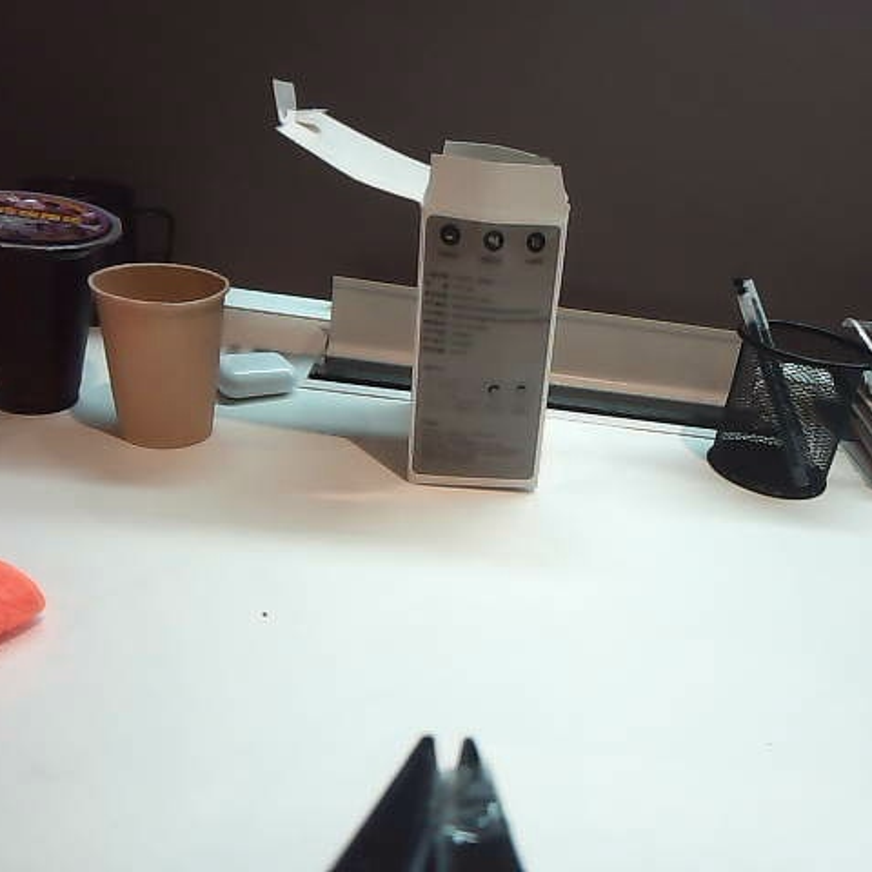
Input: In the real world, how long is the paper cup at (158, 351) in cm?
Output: It comes to about 11.0 cm.
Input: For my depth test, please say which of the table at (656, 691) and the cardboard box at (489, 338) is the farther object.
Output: The cardboard box lies farther out.
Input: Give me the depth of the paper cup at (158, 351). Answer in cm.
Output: Looks like 45.7 cm.
